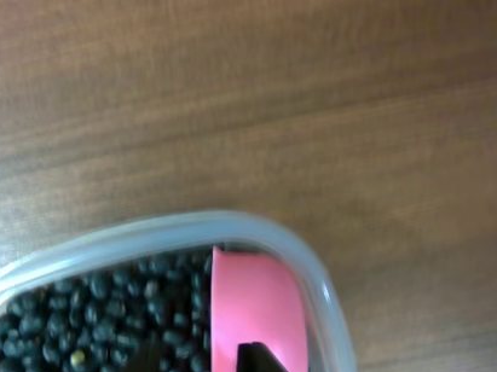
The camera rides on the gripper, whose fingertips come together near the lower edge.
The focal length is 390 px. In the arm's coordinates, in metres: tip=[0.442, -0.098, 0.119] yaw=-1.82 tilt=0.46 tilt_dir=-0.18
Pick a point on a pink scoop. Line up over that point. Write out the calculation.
Pink scoop: pixel (258, 307)
Spot straight below the gripper: (209, 312)
Offset right in the image ≈ 0.018 m
Offset up in the image ≈ 0.002 m
Image right, in the arm's axes = (cos(yaw), sin(yaw)) = (cos(-1.82), sin(-1.82)) = (-0.247, -0.969)
Image up, in the arm's axes = (-sin(yaw), cos(yaw)) = (0.969, -0.247)
Move = offset right · image right + offset up · image up = 0.018 · (-0.247, -0.969) + 0.002 · (0.969, -0.247) = (-0.003, -0.018) m
New position = tip + move = (0.442, -0.098) + (-0.003, -0.018) = (0.439, -0.116) m
Length of the move = √((-0.003)² + (-0.018)²) = 0.018 m
Already lined up (within 0.02 m)? 0.018 < 0.02, so yes
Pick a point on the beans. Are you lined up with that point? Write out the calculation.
Beans: pixel (88, 338)
Spot straight below the gripper: (209, 312)
Offset right in the image ≈ -0.052 m
Offset up in the image ≈ -0.015 m
Image right, in the arm's axes = (cos(yaw), sin(yaw)) = (cos(-1.82), sin(-1.82)) = (-0.247, -0.969)
Image up, in the arm's axes = (-sin(yaw), cos(yaw)) = (0.969, -0.247)
Move = offset right · image right + offset up · image up = -0.052 · (-0.247, -0.969) + (-0.015) · (0.969, -0.247) = (-0.002, 0.054) m
New position = tip + move = (0.442, -0.098) + (-0.002, 0.054) = (0.440, -0.044) m
Length of the move = √((-0.002)² + 0.054²) = 0.054 m
Lined up (within 0.02 m)? 0.054 ≥ 0.02, so no
